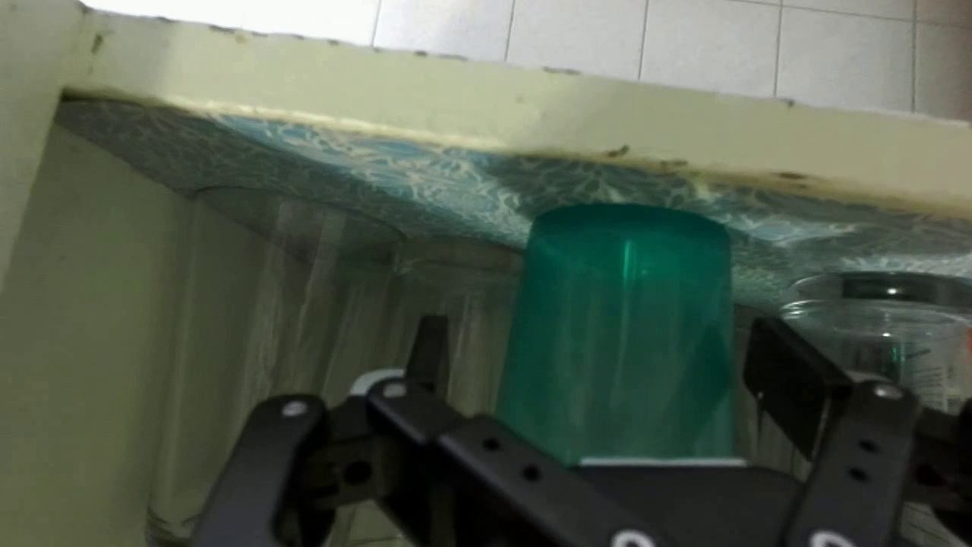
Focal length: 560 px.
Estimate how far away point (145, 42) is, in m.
0.134
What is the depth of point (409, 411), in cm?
10.8
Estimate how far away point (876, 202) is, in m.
0.133
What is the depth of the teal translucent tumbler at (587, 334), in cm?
16.3
